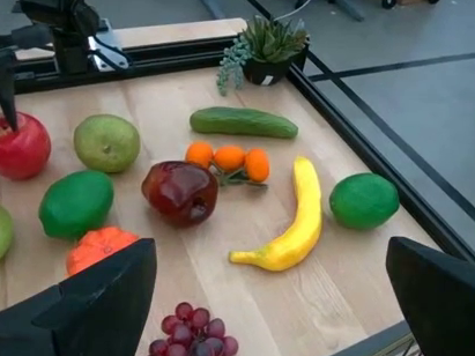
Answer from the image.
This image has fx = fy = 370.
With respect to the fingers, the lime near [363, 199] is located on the right.
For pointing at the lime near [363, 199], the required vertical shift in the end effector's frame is down.
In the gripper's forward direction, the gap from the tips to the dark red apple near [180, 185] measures 28.6 centimetres.
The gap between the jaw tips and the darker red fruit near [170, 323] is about 26.4 centimetres.
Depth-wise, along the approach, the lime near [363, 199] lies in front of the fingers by 30.8 centimetres.
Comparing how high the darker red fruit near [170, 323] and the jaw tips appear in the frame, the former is lower.
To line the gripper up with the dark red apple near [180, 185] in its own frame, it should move 7.0 centimetres to the left and 8.5 centimetres down.
